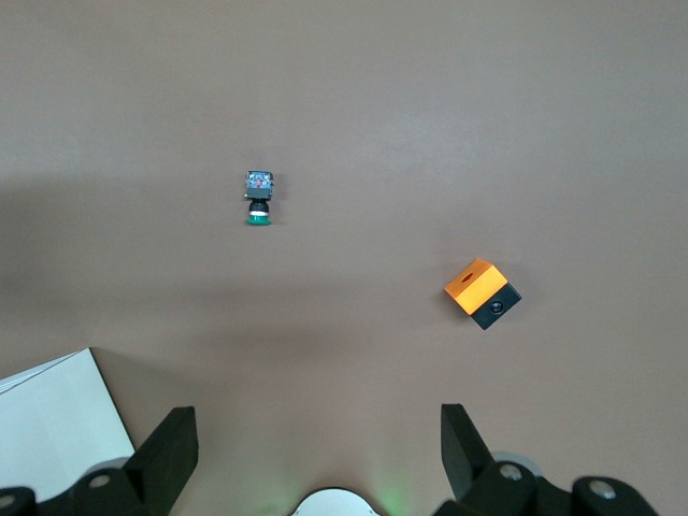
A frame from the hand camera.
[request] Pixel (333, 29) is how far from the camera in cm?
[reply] 60.9 centimeters
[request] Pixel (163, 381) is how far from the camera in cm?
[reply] 69.4 centimeters
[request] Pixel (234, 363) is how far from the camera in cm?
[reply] 68.7 centimeters
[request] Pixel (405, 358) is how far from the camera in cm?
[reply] 68.0 centimeters
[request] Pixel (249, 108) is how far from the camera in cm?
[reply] 62.9 centimeters
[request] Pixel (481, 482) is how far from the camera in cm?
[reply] 10.2 centimeters
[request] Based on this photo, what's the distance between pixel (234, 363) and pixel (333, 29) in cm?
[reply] 54.4 centimeters
